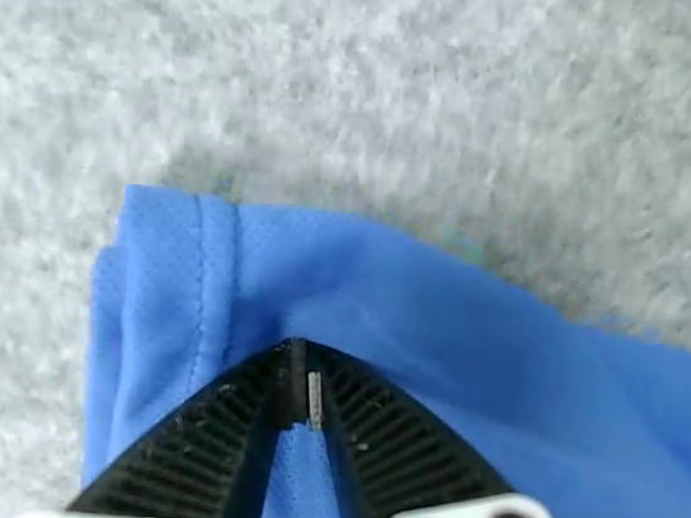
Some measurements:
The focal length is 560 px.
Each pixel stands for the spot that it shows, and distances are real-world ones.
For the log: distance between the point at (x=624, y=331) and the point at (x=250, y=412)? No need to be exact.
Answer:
8 centimetres
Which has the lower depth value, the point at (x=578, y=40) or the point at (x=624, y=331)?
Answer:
the point at (x=578, y=40)
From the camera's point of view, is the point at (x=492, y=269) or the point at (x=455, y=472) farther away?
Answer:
the point at (x=492, y=269)
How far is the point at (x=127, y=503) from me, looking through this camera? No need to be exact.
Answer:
8 centimetres
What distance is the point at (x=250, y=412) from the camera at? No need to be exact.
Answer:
10 centimetres
